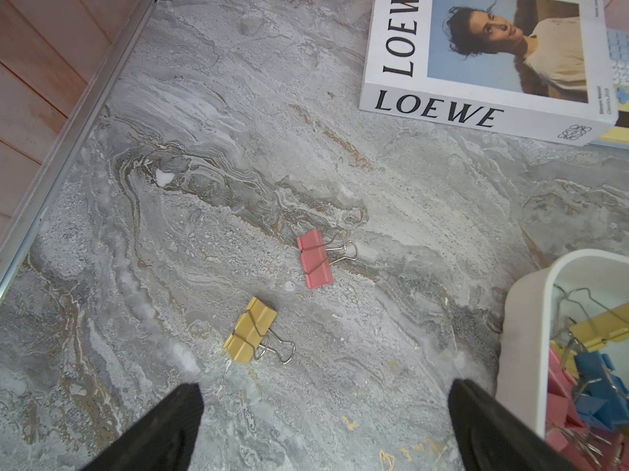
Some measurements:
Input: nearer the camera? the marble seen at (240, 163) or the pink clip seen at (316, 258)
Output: The pink clip, I think.
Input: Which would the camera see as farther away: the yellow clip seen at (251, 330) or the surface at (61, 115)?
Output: The surface at (61, 115).
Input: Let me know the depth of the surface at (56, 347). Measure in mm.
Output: I'd say 251 mm.
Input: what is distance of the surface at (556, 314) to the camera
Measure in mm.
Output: The camera is 246 mm from the surface at (556, 314).
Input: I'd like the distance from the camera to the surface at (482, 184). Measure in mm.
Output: 289 mm, roughly.
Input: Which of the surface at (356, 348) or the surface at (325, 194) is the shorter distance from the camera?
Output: It's the surface at (356, 348).
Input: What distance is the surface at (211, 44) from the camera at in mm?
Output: Roughly 345 mm from the viewpoint.
